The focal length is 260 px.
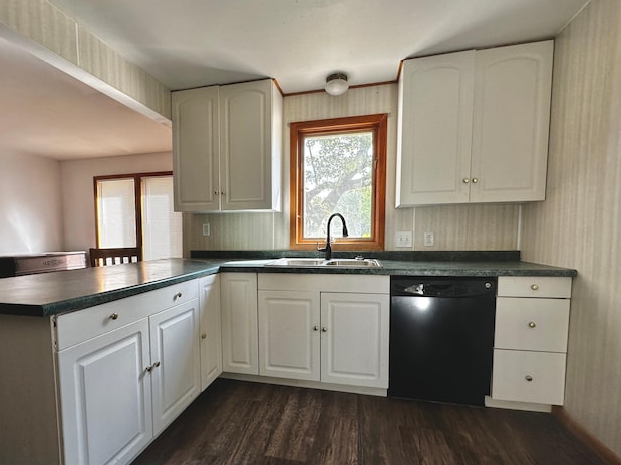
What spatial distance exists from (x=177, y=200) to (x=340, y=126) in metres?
1.51

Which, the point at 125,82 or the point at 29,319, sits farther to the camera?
the point at 125,82

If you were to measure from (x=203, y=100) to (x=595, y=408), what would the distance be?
3080mm

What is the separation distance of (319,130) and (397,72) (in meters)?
0.71

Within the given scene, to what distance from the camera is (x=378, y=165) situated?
6.90 feet

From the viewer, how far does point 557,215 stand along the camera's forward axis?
156 centimetres

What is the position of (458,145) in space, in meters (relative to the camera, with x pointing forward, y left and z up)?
(1.73, -1.00, 0.58)

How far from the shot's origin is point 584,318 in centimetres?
134

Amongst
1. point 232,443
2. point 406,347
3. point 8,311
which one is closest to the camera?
point 8,311

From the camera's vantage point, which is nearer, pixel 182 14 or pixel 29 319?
pixel 29 319

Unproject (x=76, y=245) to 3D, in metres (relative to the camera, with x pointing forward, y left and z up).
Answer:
(4.08, 3.79, -0.21)

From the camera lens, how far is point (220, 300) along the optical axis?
178cm

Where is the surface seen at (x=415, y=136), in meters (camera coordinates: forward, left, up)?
(1.79, -0.73, 0.67)

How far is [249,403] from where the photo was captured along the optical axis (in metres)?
1.58

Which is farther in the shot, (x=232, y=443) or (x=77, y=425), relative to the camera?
(x=232, y=443)

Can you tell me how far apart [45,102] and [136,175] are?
162cm

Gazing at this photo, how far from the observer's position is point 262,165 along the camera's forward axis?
199cm

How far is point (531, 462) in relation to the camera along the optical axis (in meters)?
1.19

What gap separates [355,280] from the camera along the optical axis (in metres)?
1.61

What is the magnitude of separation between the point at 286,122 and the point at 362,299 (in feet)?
5.26

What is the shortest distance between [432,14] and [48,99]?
306 cm

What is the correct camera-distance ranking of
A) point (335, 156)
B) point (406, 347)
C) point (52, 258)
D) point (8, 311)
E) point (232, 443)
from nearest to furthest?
point (8, 311)
point (232, 443)
point (406, 347)
point (335, 156)
point (52, 258)

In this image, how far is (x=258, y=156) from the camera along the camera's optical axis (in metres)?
1.99
